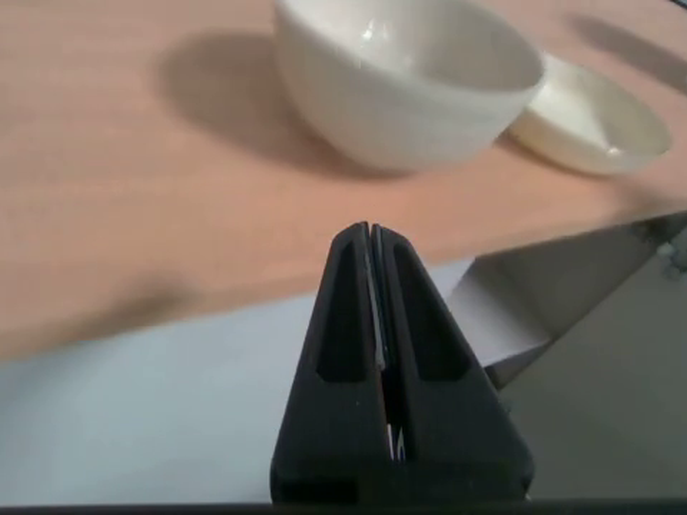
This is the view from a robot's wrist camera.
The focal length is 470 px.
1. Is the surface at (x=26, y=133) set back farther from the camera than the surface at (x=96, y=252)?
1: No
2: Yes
2
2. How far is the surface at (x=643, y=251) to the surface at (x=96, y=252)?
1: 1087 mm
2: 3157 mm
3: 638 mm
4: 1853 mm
3
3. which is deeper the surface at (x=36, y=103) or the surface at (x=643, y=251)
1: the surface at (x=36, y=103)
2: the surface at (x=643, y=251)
2
